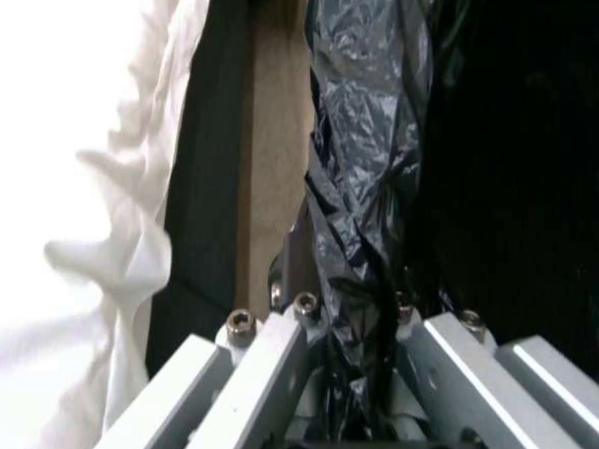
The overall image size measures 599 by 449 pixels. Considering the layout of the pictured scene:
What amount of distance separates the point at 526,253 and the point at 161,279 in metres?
0.248

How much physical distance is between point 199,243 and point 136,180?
140 mm

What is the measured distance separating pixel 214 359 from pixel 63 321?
13.6cm

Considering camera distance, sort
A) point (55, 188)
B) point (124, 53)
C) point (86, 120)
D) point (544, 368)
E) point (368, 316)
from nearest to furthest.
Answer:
point (544, 368), point (368, 316), point (55, 188), point (86, 120), point (124, 53)

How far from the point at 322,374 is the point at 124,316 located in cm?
17.3

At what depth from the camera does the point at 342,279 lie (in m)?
0.090

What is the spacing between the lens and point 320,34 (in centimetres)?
10.5

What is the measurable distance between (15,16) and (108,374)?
179mm

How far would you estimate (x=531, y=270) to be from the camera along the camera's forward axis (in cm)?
19.2

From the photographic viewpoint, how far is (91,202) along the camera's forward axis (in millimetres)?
197

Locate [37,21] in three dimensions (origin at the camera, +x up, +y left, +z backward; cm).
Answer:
(10.2, 17.5, -22.0)

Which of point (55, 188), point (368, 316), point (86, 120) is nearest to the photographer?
point (368, 316)

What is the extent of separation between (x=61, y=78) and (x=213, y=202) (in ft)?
0.737

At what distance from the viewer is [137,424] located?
2.44 inches

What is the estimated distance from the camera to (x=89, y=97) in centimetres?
22.9

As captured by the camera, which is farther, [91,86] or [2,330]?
[91,86]

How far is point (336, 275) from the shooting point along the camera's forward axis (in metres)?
0.091

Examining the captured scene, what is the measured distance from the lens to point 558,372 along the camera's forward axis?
68 mm

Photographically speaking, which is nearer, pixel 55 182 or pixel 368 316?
pixel 368 316

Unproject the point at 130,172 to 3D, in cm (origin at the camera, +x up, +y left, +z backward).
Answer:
(3.0, 12.6, -24.7)

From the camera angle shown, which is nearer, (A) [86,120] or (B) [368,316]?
(B) [368,316]

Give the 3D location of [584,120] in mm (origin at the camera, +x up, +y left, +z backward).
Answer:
(41, -148, -170)

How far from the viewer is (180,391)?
6.8 cm
